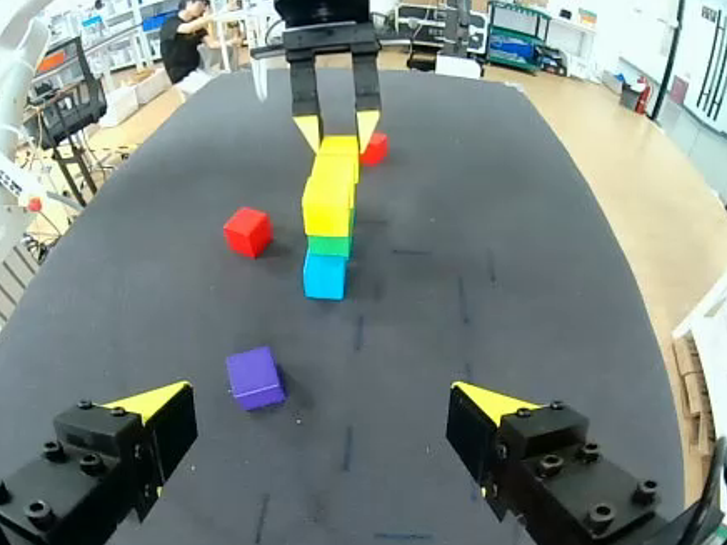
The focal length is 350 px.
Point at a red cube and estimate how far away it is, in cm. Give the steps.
Pixel: (247, 230)
Edges: (235, 251), (261, 212)
Apparent span = √((261 - 235)² + (251 - 212)²) = 47 px
Real span ≈ 4.3 cm
Distance from the camera = focal length × real span / apparent span = 350 × 4.3 / 47 = 32.0 cm
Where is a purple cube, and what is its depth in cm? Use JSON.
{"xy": [250, 369], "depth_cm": 21.2}
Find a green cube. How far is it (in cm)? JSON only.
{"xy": [320, 244], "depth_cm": 25.9}
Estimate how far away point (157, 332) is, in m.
0.267
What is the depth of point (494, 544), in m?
0.148
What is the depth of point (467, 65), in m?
2.021
